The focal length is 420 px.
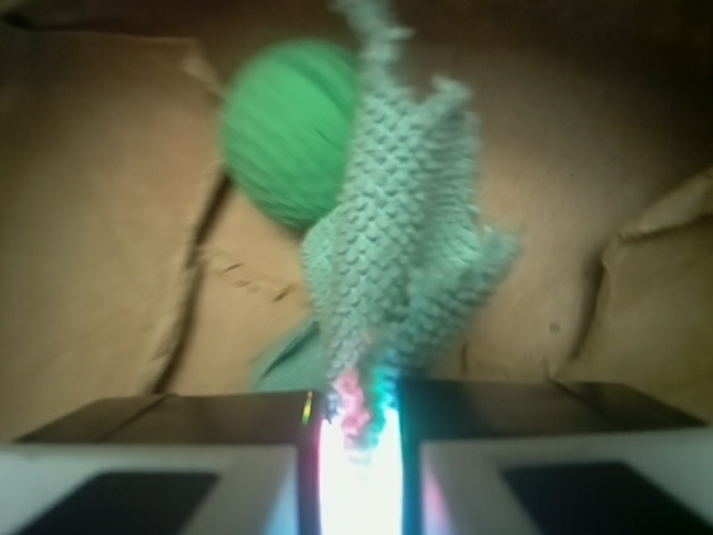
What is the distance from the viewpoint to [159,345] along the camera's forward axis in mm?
112

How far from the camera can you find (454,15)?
97 millimetres

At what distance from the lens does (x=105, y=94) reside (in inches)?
4.70

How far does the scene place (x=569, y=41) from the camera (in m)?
0.093

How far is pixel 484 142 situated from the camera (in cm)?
10.1

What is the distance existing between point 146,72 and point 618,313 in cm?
13.8

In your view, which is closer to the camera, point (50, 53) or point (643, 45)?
point (643, 45)

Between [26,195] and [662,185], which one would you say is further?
[26,195]

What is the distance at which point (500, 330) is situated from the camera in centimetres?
9.5

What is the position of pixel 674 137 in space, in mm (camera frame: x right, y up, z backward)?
(74, 30, -93)

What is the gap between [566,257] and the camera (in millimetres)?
96

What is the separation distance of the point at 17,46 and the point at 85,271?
0.281 ft

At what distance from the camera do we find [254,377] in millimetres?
107

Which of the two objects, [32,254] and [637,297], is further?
[32,254]

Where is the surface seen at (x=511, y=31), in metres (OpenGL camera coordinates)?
(0.036, 0.055, -0.095)

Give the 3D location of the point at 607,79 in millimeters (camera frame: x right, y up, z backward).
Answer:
(58, 44, -94)

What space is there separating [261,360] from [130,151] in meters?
0.071

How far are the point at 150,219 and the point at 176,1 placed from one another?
61 mm

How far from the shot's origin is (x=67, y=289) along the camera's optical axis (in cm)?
11.8

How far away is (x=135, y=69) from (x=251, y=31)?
0.124 feet

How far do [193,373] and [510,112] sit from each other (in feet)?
0.345
